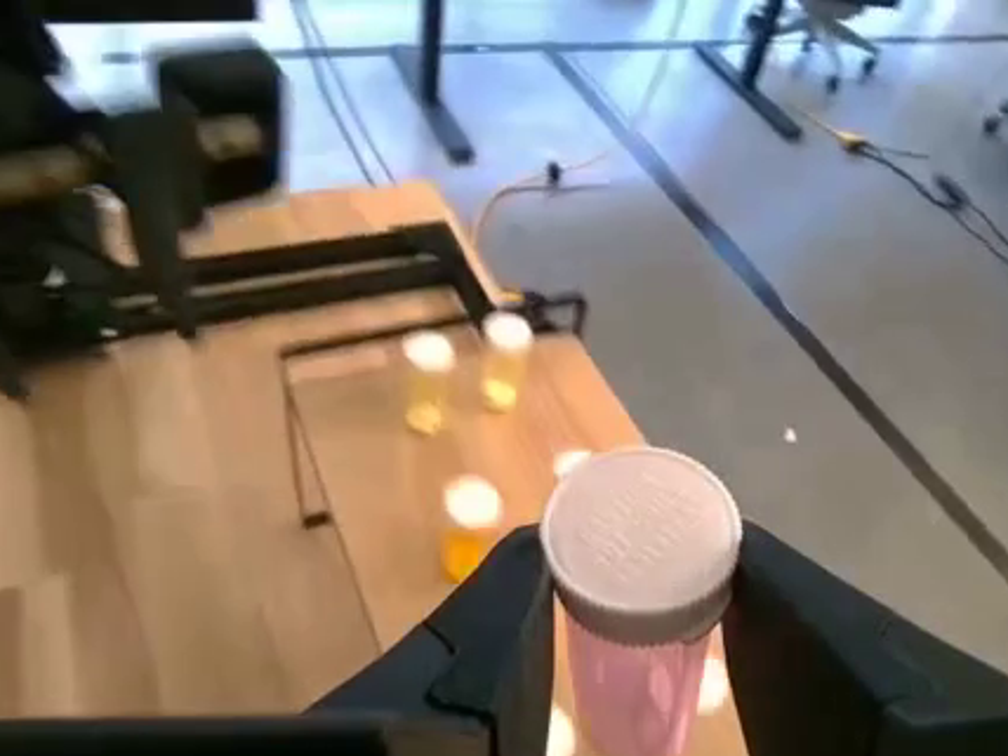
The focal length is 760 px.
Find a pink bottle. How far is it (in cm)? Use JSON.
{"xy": [639, 531], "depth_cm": 9.6}
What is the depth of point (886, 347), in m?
2.222
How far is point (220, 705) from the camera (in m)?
0.473
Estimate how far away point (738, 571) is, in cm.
9.2
